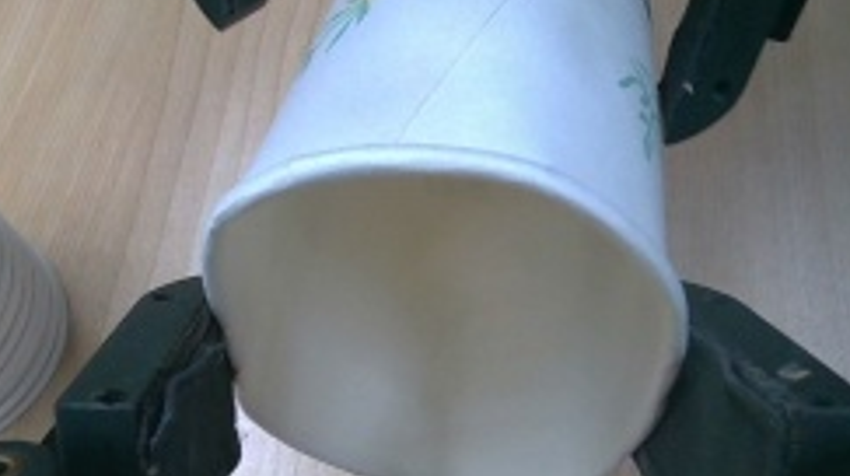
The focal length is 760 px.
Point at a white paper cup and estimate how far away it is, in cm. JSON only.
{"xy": [442, 288], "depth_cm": 8.7}
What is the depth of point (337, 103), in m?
0.080
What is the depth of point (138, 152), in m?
0.249
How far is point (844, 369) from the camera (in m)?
0.198
